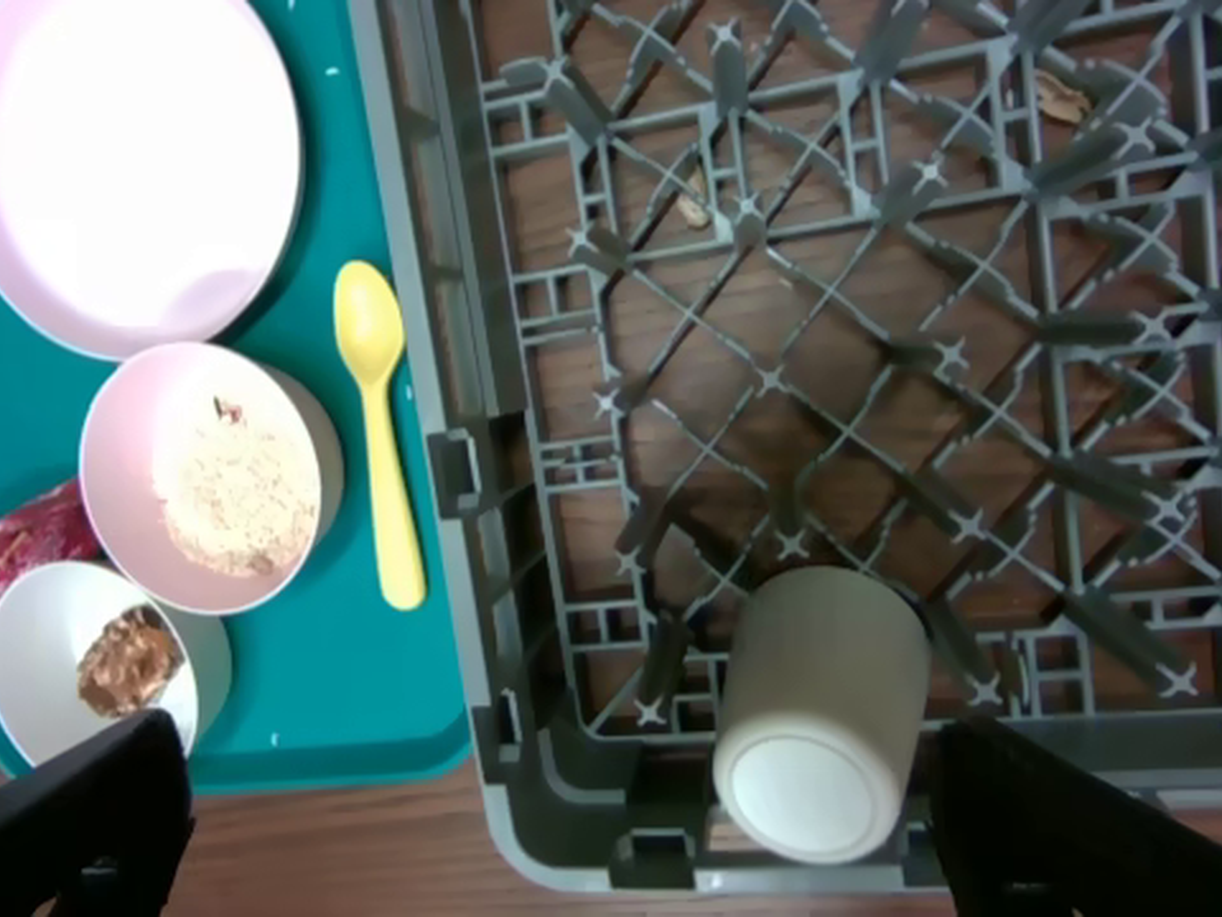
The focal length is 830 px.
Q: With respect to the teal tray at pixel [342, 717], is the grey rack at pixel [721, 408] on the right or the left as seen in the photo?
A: right
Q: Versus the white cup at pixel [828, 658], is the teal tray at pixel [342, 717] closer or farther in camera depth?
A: farther
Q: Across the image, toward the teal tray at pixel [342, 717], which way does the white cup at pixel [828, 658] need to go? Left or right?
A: left
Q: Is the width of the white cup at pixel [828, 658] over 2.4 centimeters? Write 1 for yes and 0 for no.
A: 1
